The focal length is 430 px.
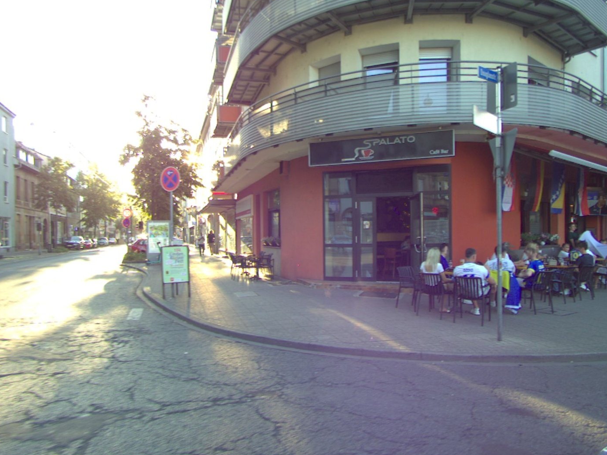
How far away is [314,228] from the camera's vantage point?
493 inches

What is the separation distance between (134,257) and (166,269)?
16.8m

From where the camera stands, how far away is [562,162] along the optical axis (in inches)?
538

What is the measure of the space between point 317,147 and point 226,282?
4809 millimetres

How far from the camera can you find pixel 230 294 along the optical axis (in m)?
10.5

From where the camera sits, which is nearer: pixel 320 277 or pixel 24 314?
pixel 24 314

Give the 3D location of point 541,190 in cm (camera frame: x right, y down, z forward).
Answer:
(783, -117, 1499)

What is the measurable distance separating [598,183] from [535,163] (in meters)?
5.88

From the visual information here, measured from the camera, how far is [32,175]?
4782 cm

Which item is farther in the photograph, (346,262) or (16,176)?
(16,176)

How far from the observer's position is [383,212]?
20.9 m

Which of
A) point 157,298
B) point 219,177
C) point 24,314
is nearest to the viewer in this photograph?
point 24,314

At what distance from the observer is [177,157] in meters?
26.8

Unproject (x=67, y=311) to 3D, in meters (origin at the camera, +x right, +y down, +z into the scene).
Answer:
(-4.88, 1.68, 8.55)

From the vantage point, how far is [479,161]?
454 inches

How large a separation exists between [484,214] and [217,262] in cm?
1380

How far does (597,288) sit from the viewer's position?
1189cm

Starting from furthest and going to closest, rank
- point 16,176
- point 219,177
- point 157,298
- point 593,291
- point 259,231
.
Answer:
point 16,176 > point 219,177 > point 259,231 > point 593,291 > point 157,298

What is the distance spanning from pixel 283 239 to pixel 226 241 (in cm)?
1597

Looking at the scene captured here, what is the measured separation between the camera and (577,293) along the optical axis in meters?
10.5

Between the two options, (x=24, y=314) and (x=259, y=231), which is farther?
(x=259, y=231)

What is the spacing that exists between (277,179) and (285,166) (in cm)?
152

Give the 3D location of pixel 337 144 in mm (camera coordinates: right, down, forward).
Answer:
(840, -1983, 10889)
